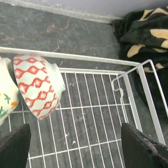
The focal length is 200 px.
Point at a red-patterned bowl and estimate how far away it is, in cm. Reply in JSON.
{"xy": [39, 86], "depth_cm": 29.5}
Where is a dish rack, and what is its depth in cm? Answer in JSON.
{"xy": [80, 57], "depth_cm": 39.3}
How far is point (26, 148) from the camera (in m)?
0.133
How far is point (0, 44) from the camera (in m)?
0.427
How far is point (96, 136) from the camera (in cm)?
48.8
